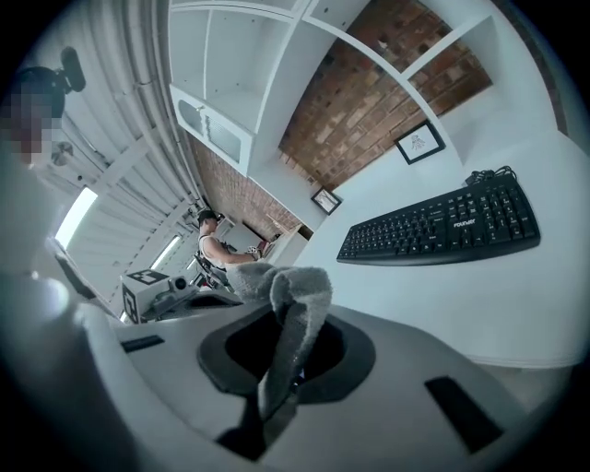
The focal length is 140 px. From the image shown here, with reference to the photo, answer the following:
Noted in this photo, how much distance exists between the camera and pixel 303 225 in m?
1.449

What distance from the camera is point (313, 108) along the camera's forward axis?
538mm

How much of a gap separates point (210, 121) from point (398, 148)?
0.848 metres

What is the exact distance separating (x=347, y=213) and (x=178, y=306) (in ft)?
2.165

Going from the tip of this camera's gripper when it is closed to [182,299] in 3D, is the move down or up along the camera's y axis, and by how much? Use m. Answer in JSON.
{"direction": "down", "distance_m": 0.041}

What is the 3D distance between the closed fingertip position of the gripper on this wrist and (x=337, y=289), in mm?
295

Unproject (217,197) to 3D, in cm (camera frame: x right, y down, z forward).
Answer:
(-152.4, -65.7, 255.0)

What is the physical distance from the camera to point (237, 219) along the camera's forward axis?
2.924 meters

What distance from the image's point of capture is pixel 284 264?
4.265 ft

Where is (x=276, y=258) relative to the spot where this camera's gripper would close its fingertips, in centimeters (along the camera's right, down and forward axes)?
(-15.6, 21.3, 119.2)

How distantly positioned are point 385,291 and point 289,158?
927 mm

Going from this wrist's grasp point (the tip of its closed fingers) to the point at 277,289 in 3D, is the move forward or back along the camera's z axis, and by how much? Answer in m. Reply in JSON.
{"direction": "back", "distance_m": 0.024}

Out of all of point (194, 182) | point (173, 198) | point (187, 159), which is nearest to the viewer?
point (187, 159)

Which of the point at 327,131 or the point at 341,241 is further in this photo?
the point at 327,131

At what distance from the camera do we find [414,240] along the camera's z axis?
22.2 centimetres

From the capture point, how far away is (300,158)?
839 millimetres

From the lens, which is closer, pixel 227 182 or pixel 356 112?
pixel 356 112

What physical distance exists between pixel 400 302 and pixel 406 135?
535mm

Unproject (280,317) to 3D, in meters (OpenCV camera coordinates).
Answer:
(-0.008, 0.056, 0.081)

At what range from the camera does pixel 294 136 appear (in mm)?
731

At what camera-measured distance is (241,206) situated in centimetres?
213.8

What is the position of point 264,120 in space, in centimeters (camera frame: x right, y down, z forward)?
(-10.6, -40.2, 42.5)

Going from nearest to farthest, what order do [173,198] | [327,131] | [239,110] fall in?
[239,110] → [327,131] → [173,198]

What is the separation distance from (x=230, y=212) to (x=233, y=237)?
55.1 centimetres

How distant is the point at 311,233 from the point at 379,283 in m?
1.182

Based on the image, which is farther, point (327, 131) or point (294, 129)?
point (294, 129)

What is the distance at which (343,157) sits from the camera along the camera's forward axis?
0.674 meters
